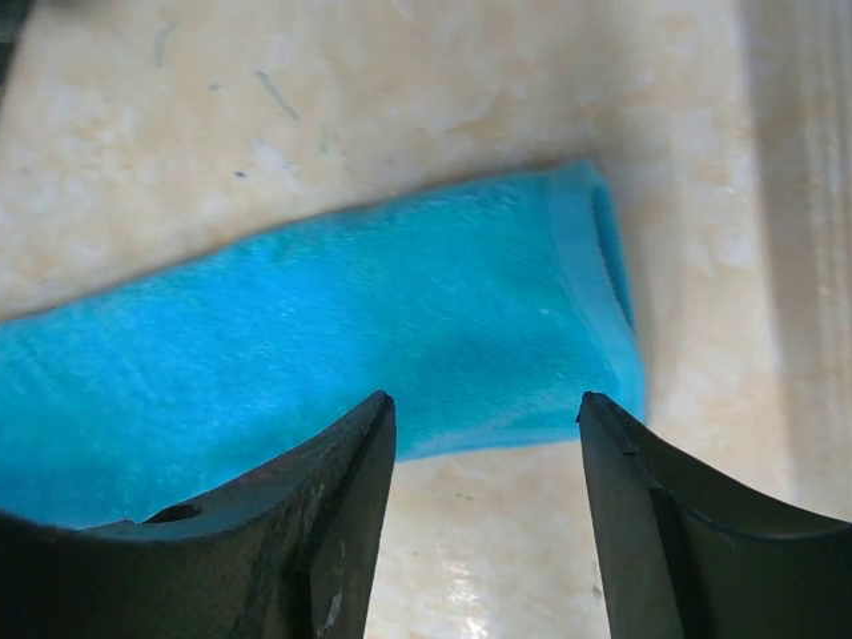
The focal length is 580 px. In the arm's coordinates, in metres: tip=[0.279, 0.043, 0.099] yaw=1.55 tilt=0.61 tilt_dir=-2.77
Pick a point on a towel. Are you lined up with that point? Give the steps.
Towel: at (441, 296)
Spot straight below the gripper: (540, 326)
Error right in the image ≈ -0.041 m
Error up in the image ≈ 0.006 m
Image right, in the arm's axes = (cos(yaw), sin(yaw)) = (cos(1.55), sin(1.55)) = (0.021, 1.000)
Image up, in the arm's axes = (-sin(yaw), cos(yaw)) = (-1.000, 0.021)
Move = error right × image right + error up × image up = -0.041 × (0.021, 1.000) + 0.006 × (-1.000, 0.021) = (-0.007, -0.041) m
Goal = tip + move = (0.279, 0.043) + (-0.007, -0.041) = (0.272, 0.002) m
Distance to move = √((-0.007)² + (-0.041)²) = 0.042 m
Lined up (within 0.02 m)? 0.042 ≥ 0.02, so no
